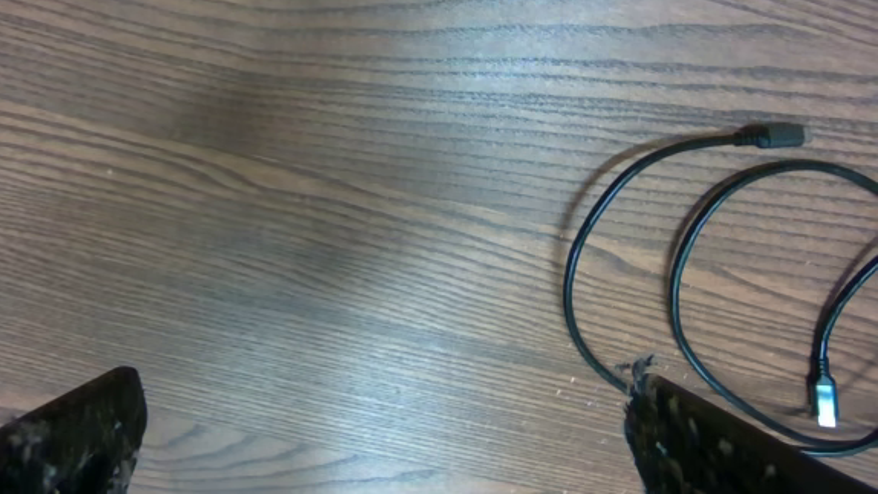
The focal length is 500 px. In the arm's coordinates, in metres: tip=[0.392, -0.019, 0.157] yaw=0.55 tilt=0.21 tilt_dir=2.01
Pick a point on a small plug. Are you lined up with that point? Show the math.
Small plug: pixel (767, 135)
Where the gripper would land: (382, 205)
Error right in the image ≈ 0.191 m
Error up in the image ≈ 0.039 m
Image right, in the arm's axes = (cos(yaw), sin(yaw)) = (cos(0.55), sin(0.55)) = (0.853, 0.523)
Image up, in the arm's axes = (-sin(yaw), cos(yaw)) = (-0.523, 0.853)
Move = error right × image right + error up × image up = 0.191 × (0.853, 0.523) + 0.039 × (-0.523, 0.853) = (0.143, 0.133) m
Target = tip + move = (0.392, -0.019) + (0.143, 0.133) = (0.535, 0.114) m
Distance to move = √(0.143² + 0.133²) = 0.195 m
Lined up (within 0.02 m)? 0.195 ≥ 0.02, so no
